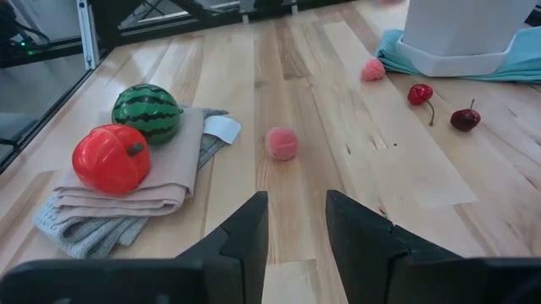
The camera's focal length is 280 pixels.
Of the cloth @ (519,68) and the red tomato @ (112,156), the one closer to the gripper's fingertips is the red tomato.
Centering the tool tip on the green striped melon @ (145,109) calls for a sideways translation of 12.6 centimetres to the left.
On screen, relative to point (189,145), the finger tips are lower.
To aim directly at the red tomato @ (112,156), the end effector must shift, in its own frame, down.
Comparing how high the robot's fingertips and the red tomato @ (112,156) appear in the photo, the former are lower.
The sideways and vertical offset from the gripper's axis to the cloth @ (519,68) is 26.3 centimetres to the right and 3.9 centimetres up.
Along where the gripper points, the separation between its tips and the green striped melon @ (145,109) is 15.2 centimetres.
